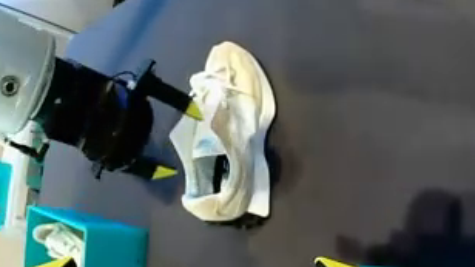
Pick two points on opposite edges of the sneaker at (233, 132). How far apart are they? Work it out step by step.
True size ≈ 13.3 cm
Edge pixels: (173, 129), (266, 134)
Size in the image = sqrt((266 - 173)^2 + (134 - 129)^2) = 93 px
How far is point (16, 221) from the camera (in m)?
1.667
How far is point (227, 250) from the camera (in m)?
0.493
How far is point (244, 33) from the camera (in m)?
0.562
